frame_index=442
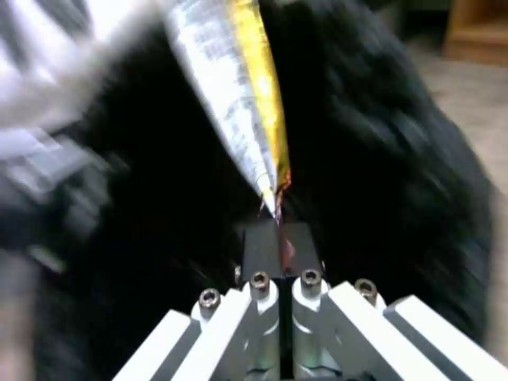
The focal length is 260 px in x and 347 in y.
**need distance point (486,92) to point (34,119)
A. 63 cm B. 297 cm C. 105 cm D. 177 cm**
C

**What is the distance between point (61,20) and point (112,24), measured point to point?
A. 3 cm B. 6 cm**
B

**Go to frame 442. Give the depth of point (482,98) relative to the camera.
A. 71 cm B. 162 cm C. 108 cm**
A

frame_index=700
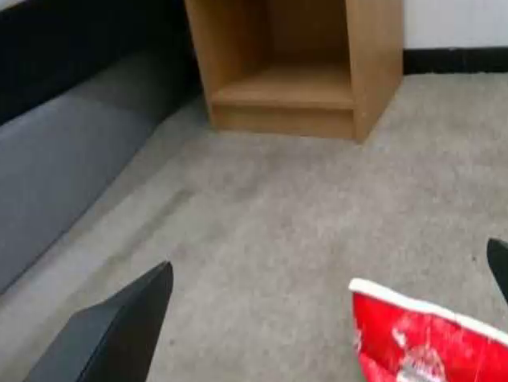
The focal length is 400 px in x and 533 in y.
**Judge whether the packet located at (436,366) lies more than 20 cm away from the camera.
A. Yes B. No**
A

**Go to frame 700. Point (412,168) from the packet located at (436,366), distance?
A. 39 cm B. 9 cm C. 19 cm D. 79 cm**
A

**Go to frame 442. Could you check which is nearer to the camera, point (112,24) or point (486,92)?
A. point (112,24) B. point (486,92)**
A

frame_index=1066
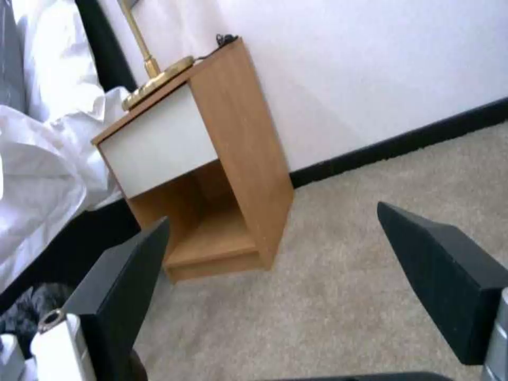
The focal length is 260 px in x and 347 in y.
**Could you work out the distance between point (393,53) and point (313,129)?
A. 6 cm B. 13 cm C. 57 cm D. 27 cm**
D

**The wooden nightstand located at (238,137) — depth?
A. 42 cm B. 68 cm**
B

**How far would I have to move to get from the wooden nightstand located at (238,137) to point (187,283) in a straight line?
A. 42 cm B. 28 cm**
A

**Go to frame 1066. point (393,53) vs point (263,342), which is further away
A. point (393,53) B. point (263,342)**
A

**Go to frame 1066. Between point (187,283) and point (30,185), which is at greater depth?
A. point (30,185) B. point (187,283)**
B

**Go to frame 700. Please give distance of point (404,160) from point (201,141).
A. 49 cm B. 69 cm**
A

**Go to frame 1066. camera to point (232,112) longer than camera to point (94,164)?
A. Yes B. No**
B

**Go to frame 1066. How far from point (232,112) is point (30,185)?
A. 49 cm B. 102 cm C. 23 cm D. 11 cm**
A

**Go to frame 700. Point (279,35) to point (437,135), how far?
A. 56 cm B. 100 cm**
A

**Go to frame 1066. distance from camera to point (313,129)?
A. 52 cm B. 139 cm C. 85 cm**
C

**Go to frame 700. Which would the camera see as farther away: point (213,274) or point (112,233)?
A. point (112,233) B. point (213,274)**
A

